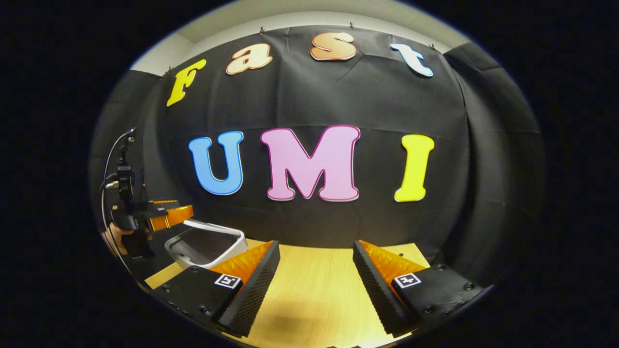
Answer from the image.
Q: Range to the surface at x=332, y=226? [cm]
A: about 64.0 cm
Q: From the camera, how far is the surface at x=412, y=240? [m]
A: about 0.633 m
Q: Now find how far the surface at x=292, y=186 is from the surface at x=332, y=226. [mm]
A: about 268 mm
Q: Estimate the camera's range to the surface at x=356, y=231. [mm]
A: about 640 mm
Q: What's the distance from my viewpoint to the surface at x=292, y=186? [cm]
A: about 58.3 cm
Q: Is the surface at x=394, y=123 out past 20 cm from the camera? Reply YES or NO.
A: YES
